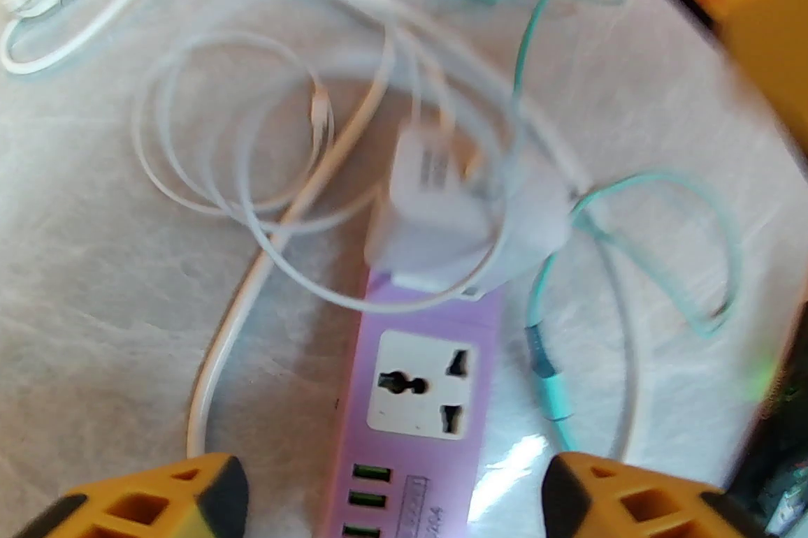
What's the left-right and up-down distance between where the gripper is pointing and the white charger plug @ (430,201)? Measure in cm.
right by 1.9 cm, then up by 3.8 cm
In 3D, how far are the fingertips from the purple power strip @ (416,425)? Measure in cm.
5.6 cm
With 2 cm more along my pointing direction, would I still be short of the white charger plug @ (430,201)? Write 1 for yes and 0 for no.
1
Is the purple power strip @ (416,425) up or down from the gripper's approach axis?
down
